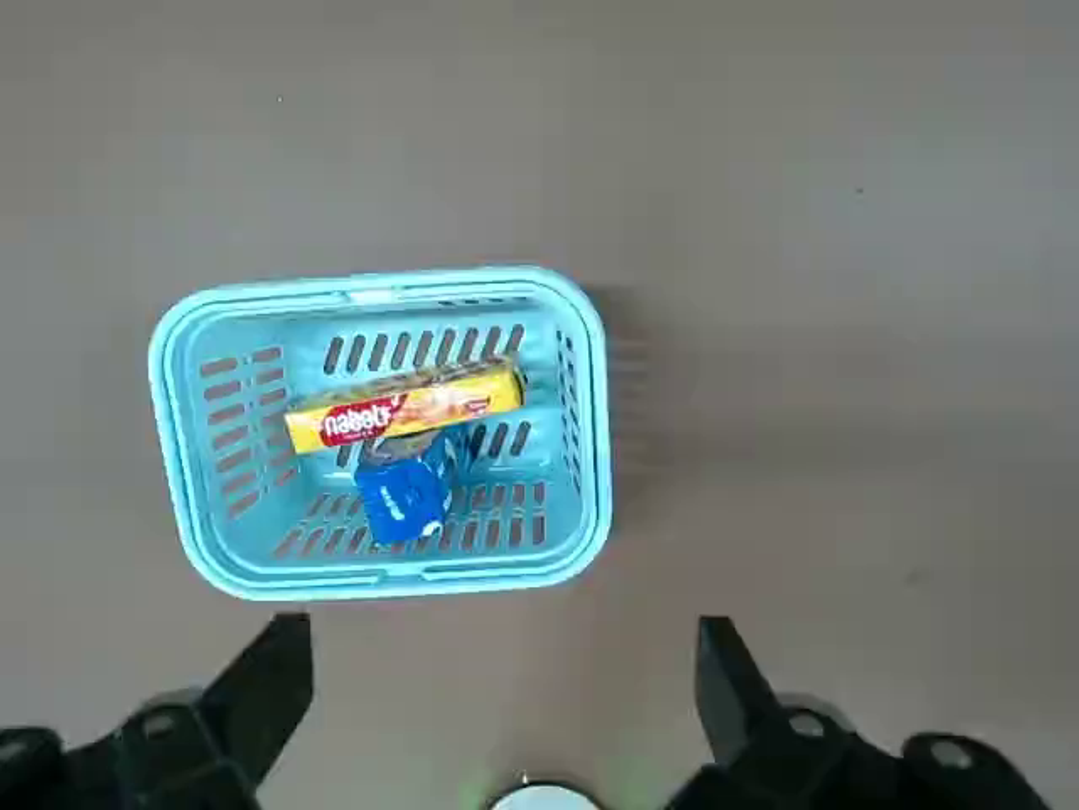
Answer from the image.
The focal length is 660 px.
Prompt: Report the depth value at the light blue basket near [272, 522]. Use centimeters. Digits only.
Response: 56.6

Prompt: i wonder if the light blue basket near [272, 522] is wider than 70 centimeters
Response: no

